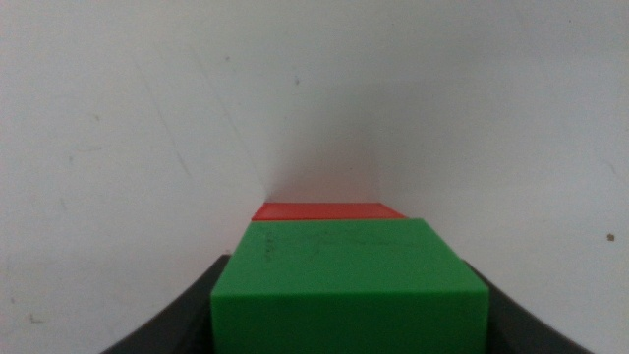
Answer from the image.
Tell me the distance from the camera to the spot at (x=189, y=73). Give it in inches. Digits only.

7.0

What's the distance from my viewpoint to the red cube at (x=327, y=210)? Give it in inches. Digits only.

6.9

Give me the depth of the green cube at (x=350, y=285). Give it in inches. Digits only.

3.4

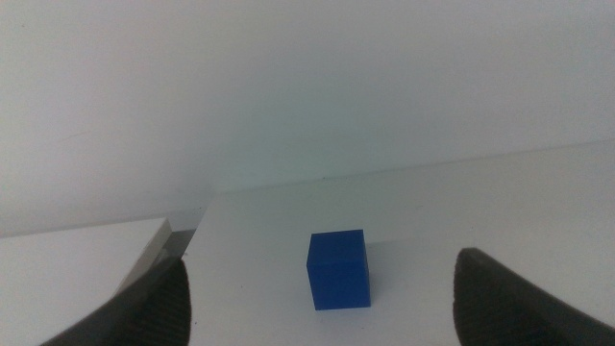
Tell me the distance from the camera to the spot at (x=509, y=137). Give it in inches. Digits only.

24.0

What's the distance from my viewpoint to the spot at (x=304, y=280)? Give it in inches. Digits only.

17.3

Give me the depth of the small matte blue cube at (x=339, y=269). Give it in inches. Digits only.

14.7

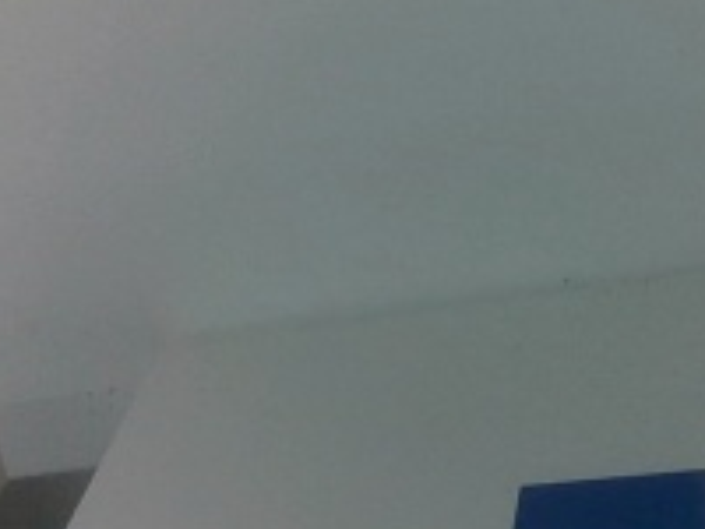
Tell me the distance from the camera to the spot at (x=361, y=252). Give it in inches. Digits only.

25.6

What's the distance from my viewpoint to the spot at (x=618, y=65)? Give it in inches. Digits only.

23.7

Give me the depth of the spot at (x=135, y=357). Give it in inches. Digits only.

27.0

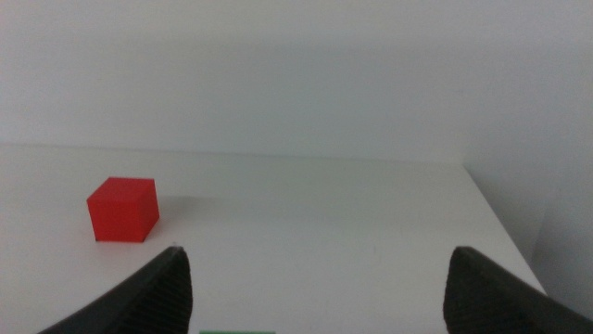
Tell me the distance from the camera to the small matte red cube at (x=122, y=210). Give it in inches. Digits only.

16.6

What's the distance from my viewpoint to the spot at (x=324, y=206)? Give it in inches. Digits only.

20.4

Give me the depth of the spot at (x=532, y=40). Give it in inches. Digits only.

22.2

